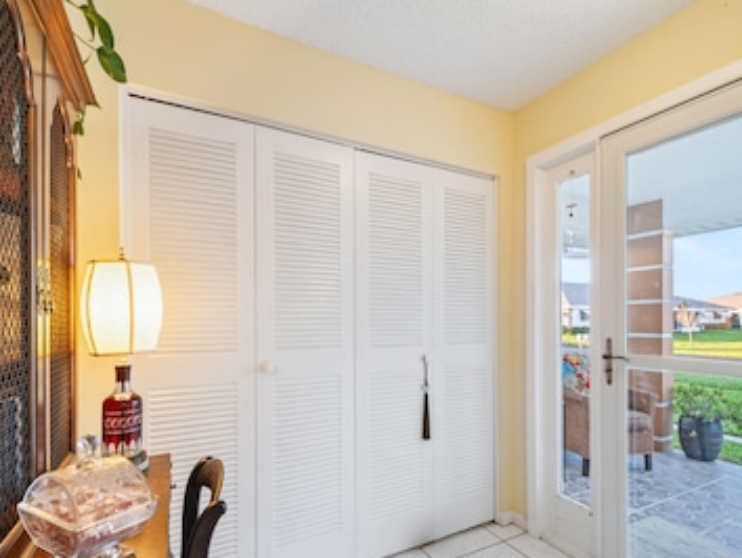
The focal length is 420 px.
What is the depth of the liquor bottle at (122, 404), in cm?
137.7
